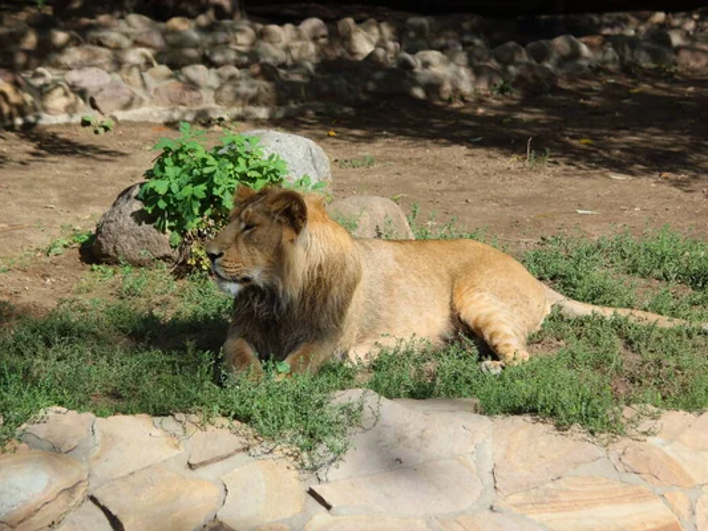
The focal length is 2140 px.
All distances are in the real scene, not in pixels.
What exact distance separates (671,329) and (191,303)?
3406 mm

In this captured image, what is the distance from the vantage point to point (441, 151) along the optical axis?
2463 centimetres

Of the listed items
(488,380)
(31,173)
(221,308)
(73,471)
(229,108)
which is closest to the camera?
(73,471)

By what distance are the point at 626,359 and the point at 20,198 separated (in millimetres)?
8661

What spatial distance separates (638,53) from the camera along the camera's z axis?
3241 centimetres

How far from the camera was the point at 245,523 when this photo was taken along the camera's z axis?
863 cm

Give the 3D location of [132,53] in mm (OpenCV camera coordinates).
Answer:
(-2824, -2697, 27200)

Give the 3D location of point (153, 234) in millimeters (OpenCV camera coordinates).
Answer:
(-1511, -235, 16092)

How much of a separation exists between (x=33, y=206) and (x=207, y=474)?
10.7 meters

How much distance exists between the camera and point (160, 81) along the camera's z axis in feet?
87.6

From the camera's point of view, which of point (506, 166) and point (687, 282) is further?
point (506, 166)

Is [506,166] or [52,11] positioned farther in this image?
[52,11]

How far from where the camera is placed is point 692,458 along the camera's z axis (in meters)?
9.80

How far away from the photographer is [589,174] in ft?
73.7

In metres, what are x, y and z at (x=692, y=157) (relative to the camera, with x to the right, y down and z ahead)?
(3.74, -1.20, 23.61)

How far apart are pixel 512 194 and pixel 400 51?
10156 mm

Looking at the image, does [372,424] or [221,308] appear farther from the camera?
[221,308]

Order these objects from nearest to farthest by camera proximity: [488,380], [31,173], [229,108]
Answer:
[488,380] < [31,173] < [229,108]

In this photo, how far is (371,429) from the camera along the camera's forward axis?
9.72 m

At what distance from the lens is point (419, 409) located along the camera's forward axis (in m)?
10.1

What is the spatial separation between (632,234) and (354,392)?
827 centimetres

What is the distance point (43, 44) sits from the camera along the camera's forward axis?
2662 centimetres

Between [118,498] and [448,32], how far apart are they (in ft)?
78.1
